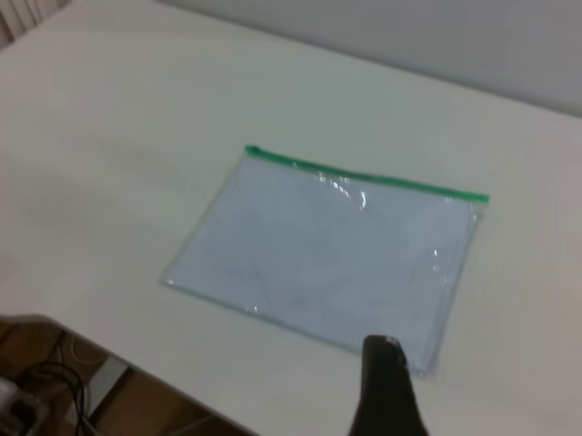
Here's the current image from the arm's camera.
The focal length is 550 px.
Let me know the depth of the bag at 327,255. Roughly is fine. About 64 centimetres from the camera.
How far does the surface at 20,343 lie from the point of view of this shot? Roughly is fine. Close to 151 centimetres.
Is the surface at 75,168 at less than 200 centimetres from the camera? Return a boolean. true
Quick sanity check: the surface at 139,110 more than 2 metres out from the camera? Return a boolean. false
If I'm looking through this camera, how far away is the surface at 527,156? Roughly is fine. I'd estimate 71 centimetres.
